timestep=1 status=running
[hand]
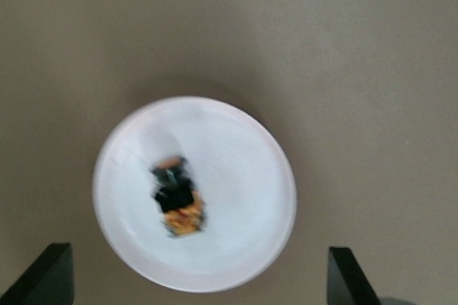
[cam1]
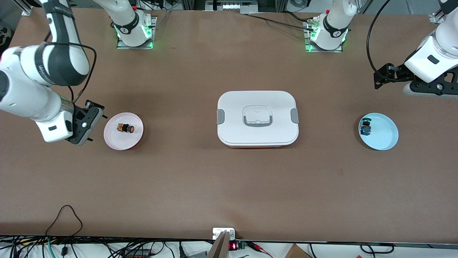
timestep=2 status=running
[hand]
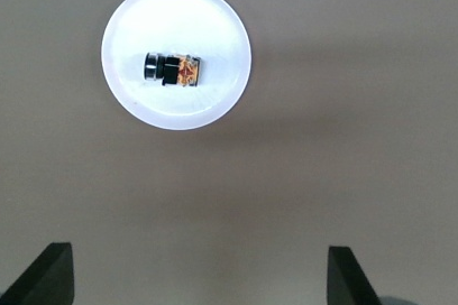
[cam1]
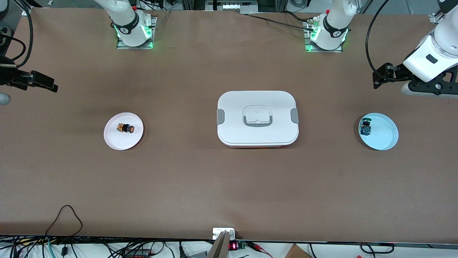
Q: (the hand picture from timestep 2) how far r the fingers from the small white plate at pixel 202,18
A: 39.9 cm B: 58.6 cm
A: A
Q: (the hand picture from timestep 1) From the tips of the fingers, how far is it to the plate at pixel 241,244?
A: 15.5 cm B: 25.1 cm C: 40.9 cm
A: B
